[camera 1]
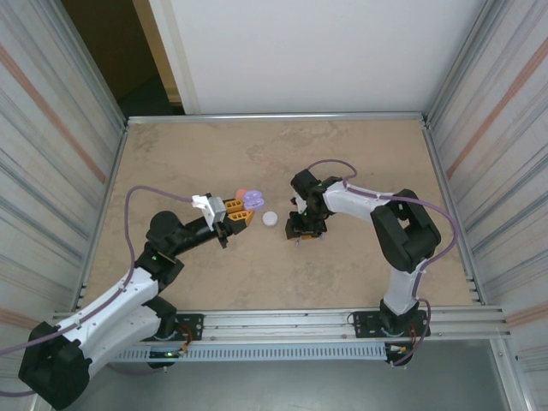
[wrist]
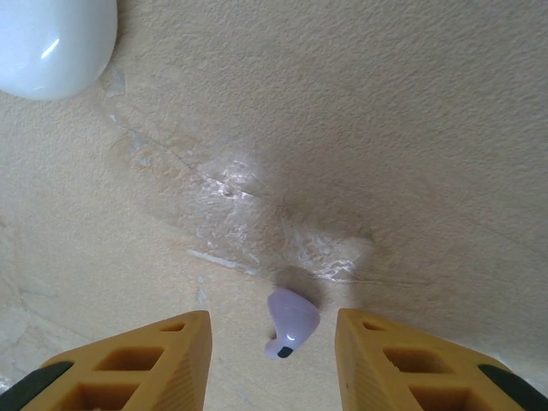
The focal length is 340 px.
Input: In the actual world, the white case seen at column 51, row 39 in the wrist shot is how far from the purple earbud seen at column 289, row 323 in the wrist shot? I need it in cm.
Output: The segment joining the white case seen at column 51, row 39 in the wrist shot and the purple earbud seen at column 289, row 323 in the wrist shot has a length of 9.0 cm.
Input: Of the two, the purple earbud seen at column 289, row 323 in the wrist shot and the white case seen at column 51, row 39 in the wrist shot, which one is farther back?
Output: Ranking the purple earbud seen at column 289, row 323 in the wrist shot and the white case seen at column 51, row 39 in the wrist shot by depth, the farther comes out as the purple earbud.
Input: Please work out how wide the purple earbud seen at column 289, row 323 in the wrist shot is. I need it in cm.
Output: The span of the purple earbud seen at column 289, row 323 in the wrist shot from edge to edge is 1.3 cm.
